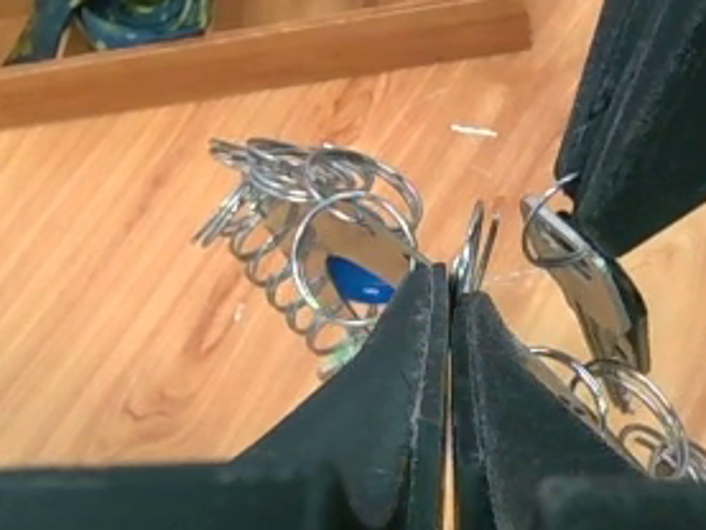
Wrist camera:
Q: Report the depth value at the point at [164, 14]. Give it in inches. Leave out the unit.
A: 22.2
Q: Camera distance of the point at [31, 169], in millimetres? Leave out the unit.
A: 597
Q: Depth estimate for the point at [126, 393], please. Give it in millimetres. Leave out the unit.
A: 518
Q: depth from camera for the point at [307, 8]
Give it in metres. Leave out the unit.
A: 0.595
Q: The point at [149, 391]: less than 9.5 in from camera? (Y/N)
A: N
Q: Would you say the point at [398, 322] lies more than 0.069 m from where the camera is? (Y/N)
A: Y
